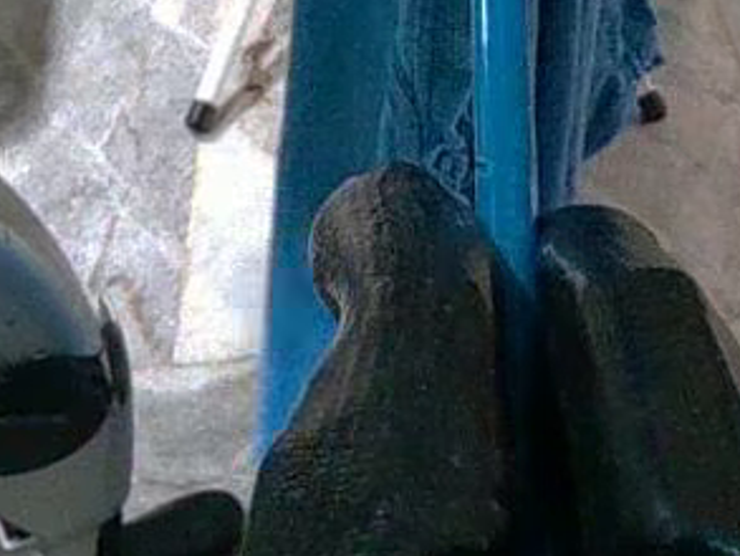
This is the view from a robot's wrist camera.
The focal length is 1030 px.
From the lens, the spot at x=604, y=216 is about 9.2 centimetres away.
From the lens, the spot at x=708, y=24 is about 116.4 centimetres away.
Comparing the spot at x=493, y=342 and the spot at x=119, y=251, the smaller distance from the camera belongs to the spot at x=493, y=342.
